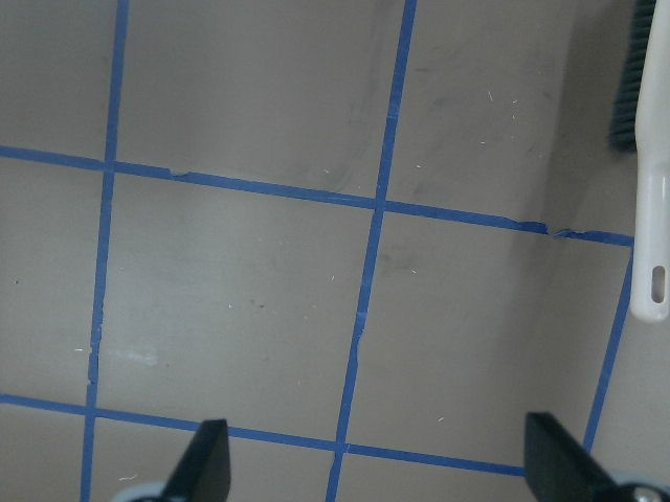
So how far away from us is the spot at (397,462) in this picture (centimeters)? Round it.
48 centimeters or so.
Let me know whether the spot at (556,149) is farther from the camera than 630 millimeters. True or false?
false
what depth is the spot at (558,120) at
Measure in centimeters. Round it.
Around 42 centimeters.
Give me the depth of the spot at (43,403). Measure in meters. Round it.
0.47 meters from the camera.
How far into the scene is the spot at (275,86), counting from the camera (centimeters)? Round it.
It's about 42 centimeters away.
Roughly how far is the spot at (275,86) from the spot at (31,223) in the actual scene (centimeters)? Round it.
It comes to 26 centimeters.
